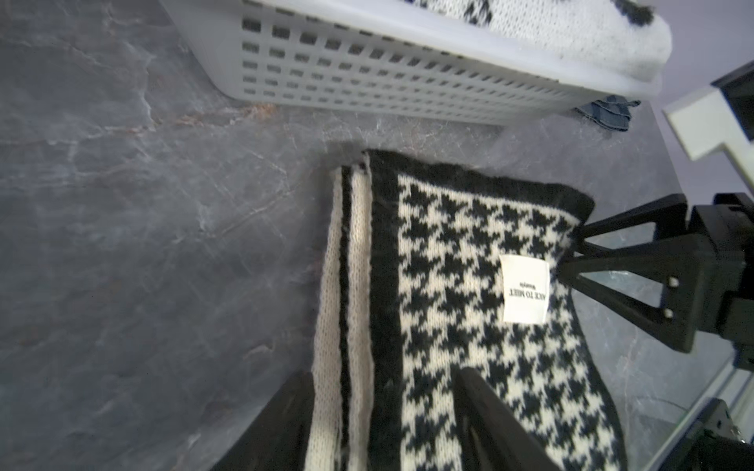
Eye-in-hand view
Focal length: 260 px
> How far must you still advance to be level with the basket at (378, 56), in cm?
8.3
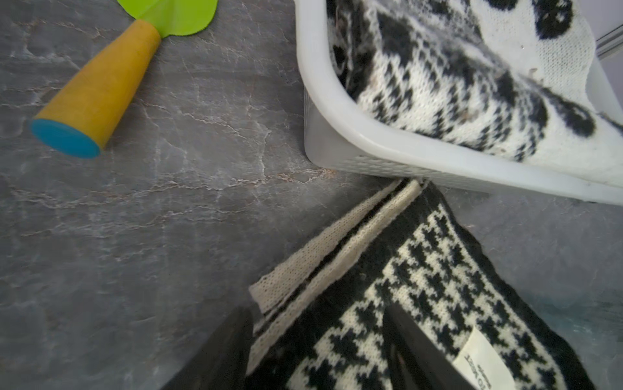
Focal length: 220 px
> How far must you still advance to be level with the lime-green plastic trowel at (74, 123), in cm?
4.3
